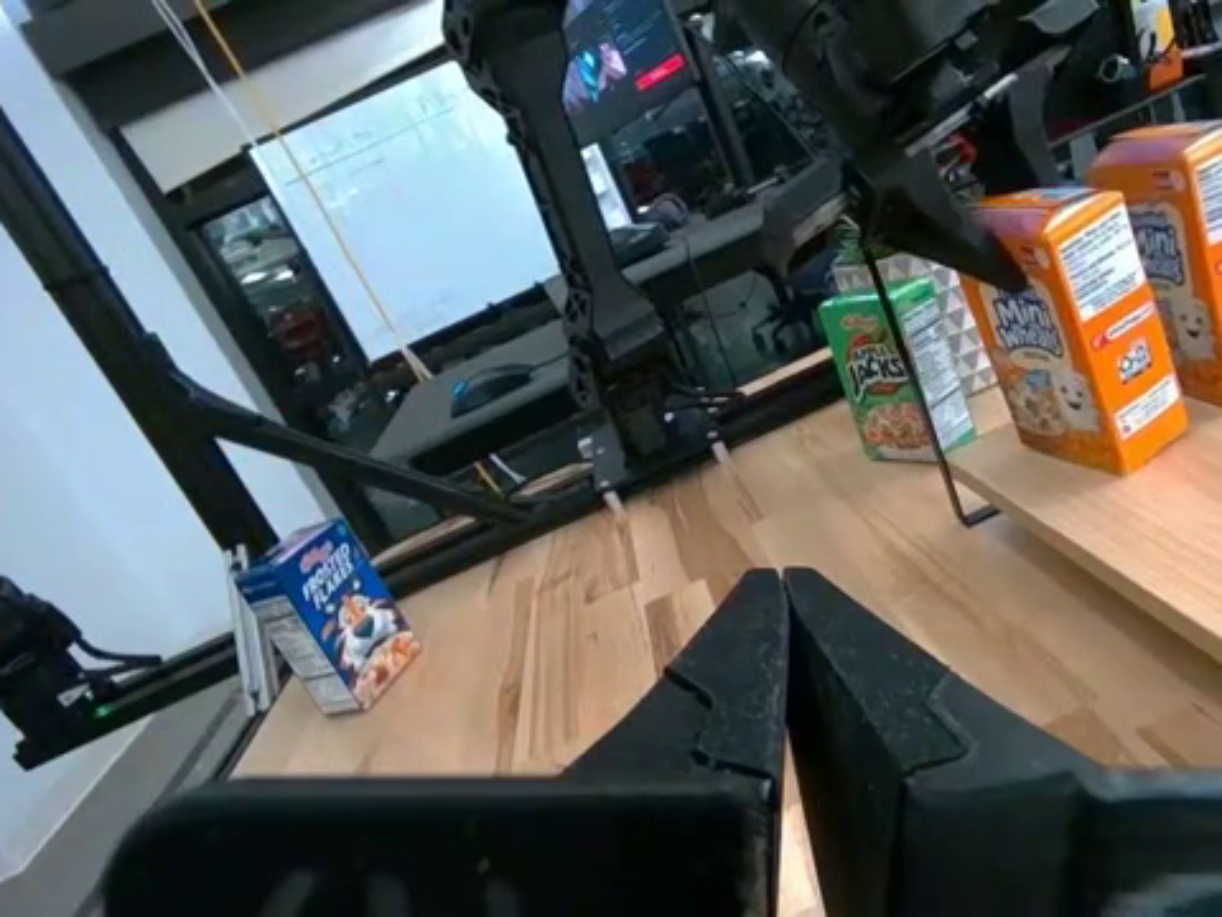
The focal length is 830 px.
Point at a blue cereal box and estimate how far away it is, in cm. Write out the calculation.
Location: (314, 587)
Opposite edges: (283, 544), (382, 692)
Apparent size = sqrt((382 - 283)**2 + (692 - 544)**2) = 178 px
Real size ~ 12.9 cm
Distance from the camera = focal length * real size / apparent size = 830 * 12.9 / 178 = 60.2 cm
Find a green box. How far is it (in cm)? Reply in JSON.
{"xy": [879, 390], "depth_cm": 58.9}
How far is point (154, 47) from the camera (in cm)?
263.8
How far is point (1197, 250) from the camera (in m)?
0.365
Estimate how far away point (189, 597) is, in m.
2.798
